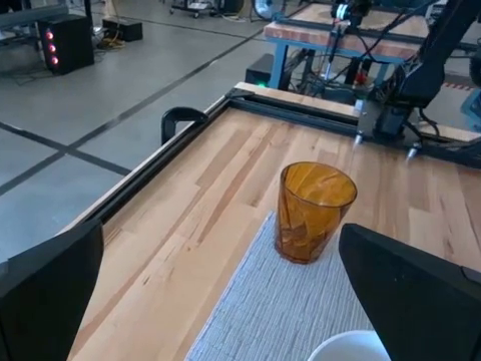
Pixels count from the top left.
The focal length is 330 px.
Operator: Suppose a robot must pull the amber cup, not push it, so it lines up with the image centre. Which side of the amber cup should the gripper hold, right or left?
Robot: Left.
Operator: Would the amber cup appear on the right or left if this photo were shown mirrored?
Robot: Left.
